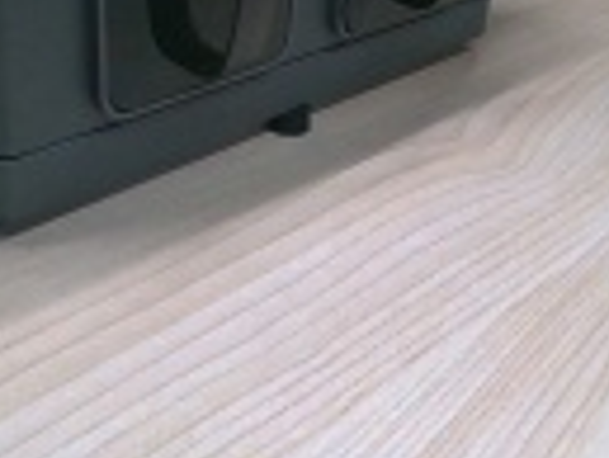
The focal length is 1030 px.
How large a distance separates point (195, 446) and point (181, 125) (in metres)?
0.137

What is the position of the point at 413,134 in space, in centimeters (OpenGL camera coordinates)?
(4.0, 3.6, -39.1)

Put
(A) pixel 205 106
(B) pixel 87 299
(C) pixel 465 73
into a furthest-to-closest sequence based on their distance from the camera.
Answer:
(C) pixel 465 73 → (A) pixel 205 106 → (B) pixel 87 299

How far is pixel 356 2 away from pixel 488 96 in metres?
0.078

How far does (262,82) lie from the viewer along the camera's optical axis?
370 mm

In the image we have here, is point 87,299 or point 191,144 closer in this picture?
point 87,299

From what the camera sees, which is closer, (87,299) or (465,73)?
(87,299)

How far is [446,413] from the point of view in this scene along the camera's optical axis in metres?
0.260

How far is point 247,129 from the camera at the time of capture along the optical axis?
37.7cm

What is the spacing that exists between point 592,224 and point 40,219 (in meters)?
0.182

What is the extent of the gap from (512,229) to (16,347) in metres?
0.164

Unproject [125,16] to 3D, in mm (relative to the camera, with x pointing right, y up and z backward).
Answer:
(-54, 64, -301)

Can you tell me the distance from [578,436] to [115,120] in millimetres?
165

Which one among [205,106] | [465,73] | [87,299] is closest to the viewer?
[87,299]

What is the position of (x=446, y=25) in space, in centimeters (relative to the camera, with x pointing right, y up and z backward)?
(6.1, 8.8, -44.4)

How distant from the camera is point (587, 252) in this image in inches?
13.12

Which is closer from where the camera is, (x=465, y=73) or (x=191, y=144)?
(x=191, y=144)

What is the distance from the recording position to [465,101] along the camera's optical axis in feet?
1.393

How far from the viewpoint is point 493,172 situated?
0.375 m

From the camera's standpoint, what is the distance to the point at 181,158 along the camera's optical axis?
0.355 metres

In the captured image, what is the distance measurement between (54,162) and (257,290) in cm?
7.3

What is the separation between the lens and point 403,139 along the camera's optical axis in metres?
0.388

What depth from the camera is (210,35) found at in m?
0.326
